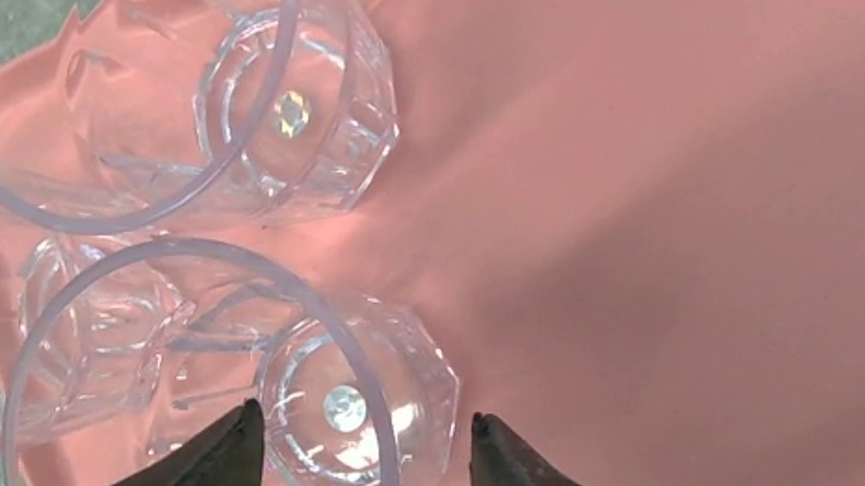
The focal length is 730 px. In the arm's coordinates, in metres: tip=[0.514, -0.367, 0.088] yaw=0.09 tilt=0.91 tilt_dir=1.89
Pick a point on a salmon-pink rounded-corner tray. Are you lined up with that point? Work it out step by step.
Salmon-pink rounded-corner tray: pixel (680, 201)
Where the gripper would land, going straight down: (435, 403)
Offset right in the picture ≈ 0.064 m
Offset up in the picture ≈ 0.054 m
Picture right, in the arm's axes = (cos(yaw), sin(yaw)) = (cos(0.09), sin(0.09)) = (0.996, 0.090)
Picture up, in the arm's axes = (-sin(yaw), cos(yaw)) = (-0.090, 0.996)
Move = offset right × picture right + offset up × picture up = 0.064 × (0.996, 0.090) + 0.054 × (-0.090, 0.996) = (0.059, 0.060) m
Goal = tip + move = (0.514, -0.367) + (0.059, 0.060) = (0.573, -0.307) m
Length of the move = √(0.059² + 0.060²) = 0.084 m
Lined up (within 0.02 m)? 0.084 ≥ 0.02, so no
